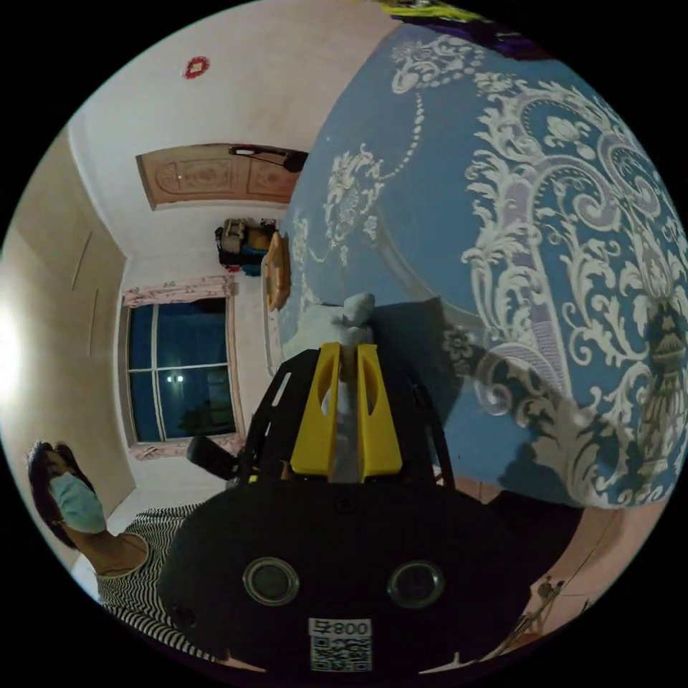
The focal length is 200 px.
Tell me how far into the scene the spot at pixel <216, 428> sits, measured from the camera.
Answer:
~3.246 m
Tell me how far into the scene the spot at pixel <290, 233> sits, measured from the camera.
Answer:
~0.963 m
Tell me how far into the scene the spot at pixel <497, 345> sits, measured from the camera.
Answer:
~0.182 m
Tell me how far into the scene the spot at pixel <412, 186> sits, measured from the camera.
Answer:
~0.250 m
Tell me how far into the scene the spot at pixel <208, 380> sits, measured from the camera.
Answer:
~3.278 m
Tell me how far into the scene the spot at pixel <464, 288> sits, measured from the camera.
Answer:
~0.211 m
